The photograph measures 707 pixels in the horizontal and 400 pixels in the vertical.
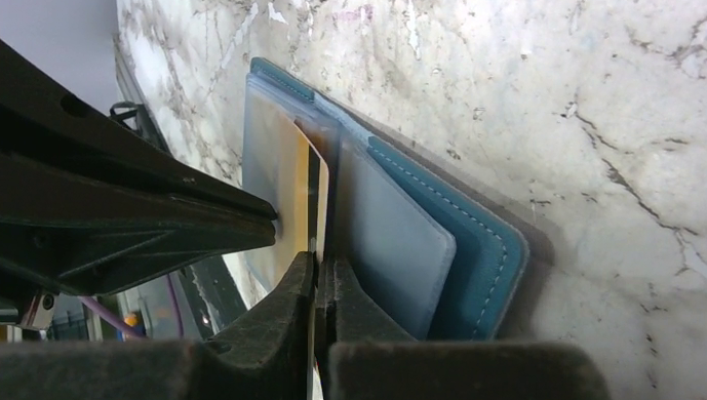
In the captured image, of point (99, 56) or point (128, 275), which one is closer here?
point (128, 275)

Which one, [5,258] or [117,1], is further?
[117,1]

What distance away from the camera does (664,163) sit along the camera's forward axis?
0.072 metres

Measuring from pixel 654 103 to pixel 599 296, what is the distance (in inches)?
1.41

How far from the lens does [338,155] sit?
0.146m

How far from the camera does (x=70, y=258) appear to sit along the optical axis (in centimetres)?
15.9

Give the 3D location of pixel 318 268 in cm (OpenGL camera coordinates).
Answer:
(-1.0, -2.0, -13.2)

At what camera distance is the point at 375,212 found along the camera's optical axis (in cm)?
13.0

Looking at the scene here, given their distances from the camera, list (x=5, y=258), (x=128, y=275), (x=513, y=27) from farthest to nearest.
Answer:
(x=128, y=275), (x=5, y=258), (x=513, y=27)

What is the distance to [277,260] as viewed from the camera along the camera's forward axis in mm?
189

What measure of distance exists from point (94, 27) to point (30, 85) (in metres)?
0.572

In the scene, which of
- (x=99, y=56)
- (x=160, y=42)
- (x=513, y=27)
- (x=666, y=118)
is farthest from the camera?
(x=99, y=56)

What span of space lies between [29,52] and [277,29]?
1.903 ft

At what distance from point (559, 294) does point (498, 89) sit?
0.147ft

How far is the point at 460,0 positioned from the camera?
0.333 feet

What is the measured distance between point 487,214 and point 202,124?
0.246 meters

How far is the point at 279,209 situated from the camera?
7.15 inches

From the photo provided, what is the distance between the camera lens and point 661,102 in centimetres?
7.1

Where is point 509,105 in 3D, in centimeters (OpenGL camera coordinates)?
(3.3, 2.0, -9.5)

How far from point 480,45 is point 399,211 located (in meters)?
0.046

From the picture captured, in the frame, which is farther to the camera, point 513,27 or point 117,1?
point 117,1

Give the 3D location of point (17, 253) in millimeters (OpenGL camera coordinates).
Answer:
(-111, -18, -142)

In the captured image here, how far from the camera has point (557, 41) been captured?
0.084m
